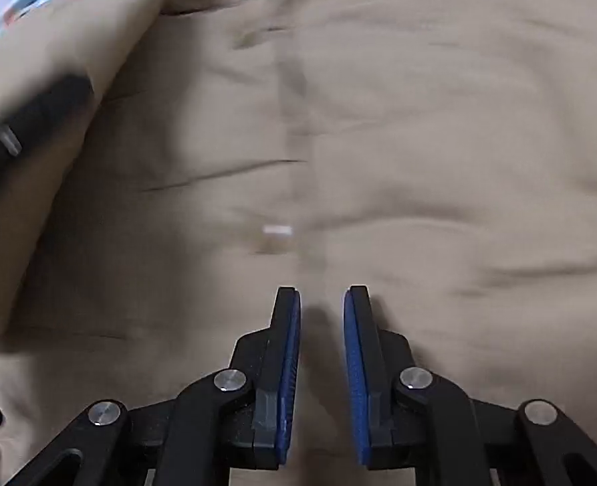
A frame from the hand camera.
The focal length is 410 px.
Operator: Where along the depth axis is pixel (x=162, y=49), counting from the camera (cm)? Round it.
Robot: around 17cm
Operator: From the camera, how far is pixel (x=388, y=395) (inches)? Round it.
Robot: around 3in
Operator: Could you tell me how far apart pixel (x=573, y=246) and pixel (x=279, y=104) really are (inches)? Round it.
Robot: around 4in
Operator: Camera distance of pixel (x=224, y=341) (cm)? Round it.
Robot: around 14cm
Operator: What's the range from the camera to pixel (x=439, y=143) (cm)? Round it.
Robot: around 12cm
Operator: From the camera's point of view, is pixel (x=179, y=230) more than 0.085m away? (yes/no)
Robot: yes
